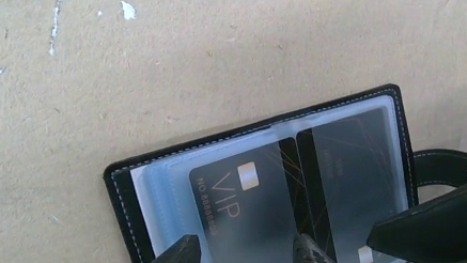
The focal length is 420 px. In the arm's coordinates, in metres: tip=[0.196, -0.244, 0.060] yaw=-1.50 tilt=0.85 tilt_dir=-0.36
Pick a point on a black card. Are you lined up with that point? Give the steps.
Black card: pixel (243, 197)
Going straight down, the gripper lands at: (216, 227)
Gap right in the image ≈ 0.013 m
Gap up in the image ≈ 0.011 m
Image right, in the arm's axes = (cos(yaw), sin(yaw)) = (cos(-1.50), sin(-1.50)) = (0.071, -0.997)
Image up, in the arm's axes = (-sin(yaw), cos(yaw)) = (0.997, 0.071)
Move = gap right × image right + gap up × image up = 0.013 × (0.071, -0.997) + 0.011 × (0.997, 0.071) = (0.012, -0.012) m
Goal = tip + move = (0.196, -0.244) + (0.012, -0.012) = (0.208, -0.256) m
Distance to move = √(0.012² + (-0.012)²) = 0.017 m
Lined up (within 0.02 m)? 0.017 < 0.02, so yes
